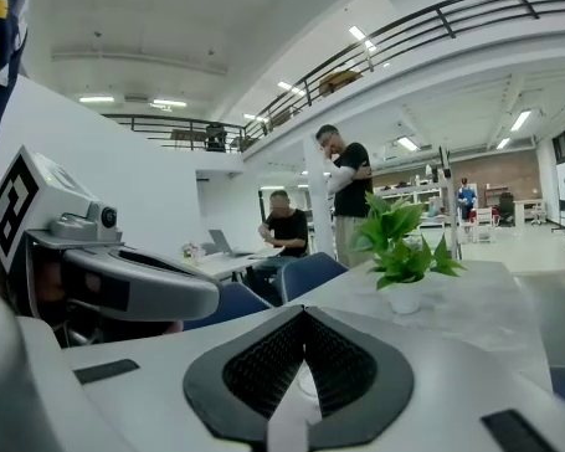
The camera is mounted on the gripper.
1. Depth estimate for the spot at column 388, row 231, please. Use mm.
378
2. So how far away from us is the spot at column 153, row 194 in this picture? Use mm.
2470
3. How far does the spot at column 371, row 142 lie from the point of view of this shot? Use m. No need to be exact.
3.97
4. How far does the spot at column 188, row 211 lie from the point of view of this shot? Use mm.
2865
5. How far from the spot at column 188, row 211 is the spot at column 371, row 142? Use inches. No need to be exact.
166
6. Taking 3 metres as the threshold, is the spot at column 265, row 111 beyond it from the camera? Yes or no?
yes
